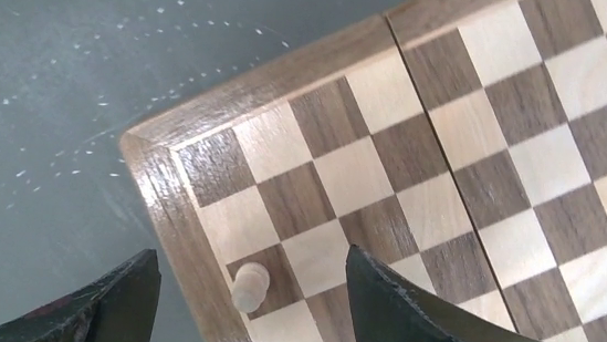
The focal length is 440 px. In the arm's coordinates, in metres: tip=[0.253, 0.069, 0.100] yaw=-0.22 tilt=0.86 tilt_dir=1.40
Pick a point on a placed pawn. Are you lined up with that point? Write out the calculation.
Placed pawn: at (250, 286)
Where the gripper would land if lowered straight down: (261, 239)
Error right in the picture ≈ -0.003 m
Error up in the picture ≈ -0.016 m
Picture right, in the arm's axes = (cos(yaw), sin(yaw)) = (cos(-0.22), sin(-0.22)) = (0.976, -0.218)
Picture up, in the arm's axes = (-sin(yaw), cos(yaw)) = (0.218, 0.976)
Move = error right × picture right + error up × picture up = -0.003 × (0.976, -0.218) + (-0.016) × (0.218, 0.976) = (-0.006, -0.015) m
Target = tip + move = (0.253, 0.069) + (-0.006, -0.015) = (0.247, 0.054) m
Length of the move = √((-0.006)² + (-0.015)²) = 0.016 m
Lined up (within 0.02 m)? 0.016 < 0.02, so yes
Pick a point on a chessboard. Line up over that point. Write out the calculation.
Chessboard: at (439, 136)
Where the gripper would land if lowered straight down: (261, 239)
Error right in the picture ≈ 0.084 m
Error up in the picture ≈ 0.051 m
Picture right, in the arm's axes = (cos(yaw), sin(yaw)) = (cos(-0.22), sin(-0.22)) = (0.976, -0.218)
Picture up, in the arm's axes = (-sin(yaw), cos(yaw)) = (0.218, 0.976)
Move = error right × picture right + error up × picture up = 0.084 × (0.976, -0.218) + 0.051 × (0.218, 0.976) = (0.093, 0.031) m
Target = tip + move = (0.253, 0.069) + (0.093, 0.031) = (0.346, 0.100) m
Length of the move = √(0.093² + 0.031²) = 0.098 m
Lined up to begin with (within 0.02 m)? 0.098 ≥ 0.02, so no
